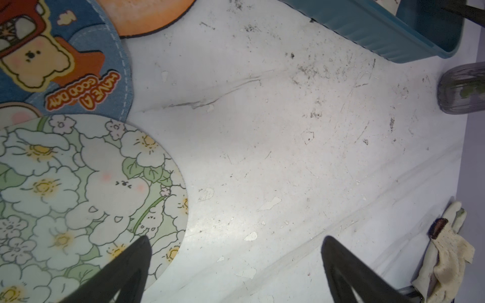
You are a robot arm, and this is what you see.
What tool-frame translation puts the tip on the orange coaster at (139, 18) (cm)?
The fingertips need to go 9.4 cm to the left, 11.9 cm up and 13.1 cm forward.

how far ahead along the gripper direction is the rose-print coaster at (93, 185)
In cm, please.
It's 6.3 cm.

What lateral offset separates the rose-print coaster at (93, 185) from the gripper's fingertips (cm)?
Maybe 13.4 cm to the left.

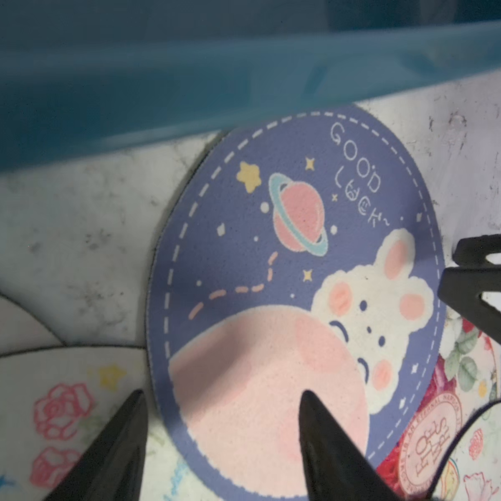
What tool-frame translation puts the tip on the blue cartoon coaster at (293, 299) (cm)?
The fingertips need to go 2.9 cm to the right, 1.1 cm up and 4.1 cm forward.

